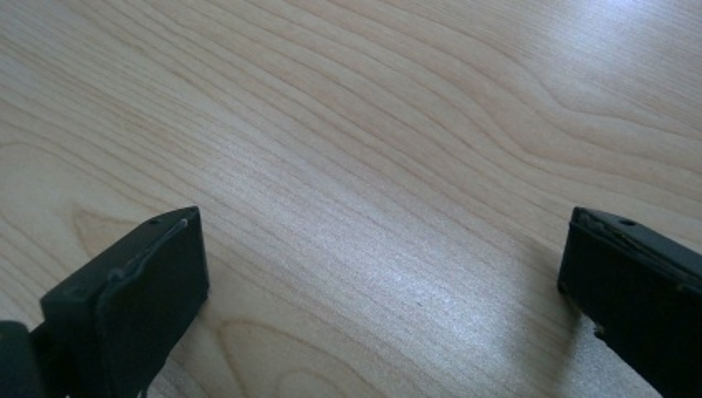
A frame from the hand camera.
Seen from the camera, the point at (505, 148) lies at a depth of 119 millimeters.
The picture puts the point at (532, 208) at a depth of 110 millimeters.
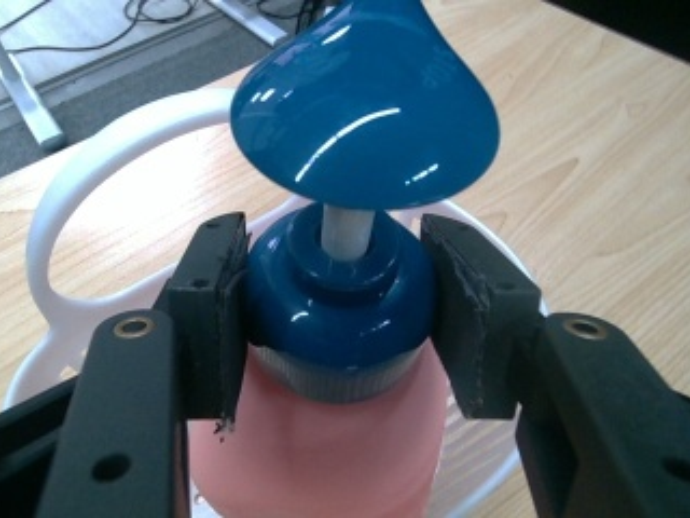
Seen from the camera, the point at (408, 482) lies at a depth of 96 millimeters.
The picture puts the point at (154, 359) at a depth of 63 millimeters.
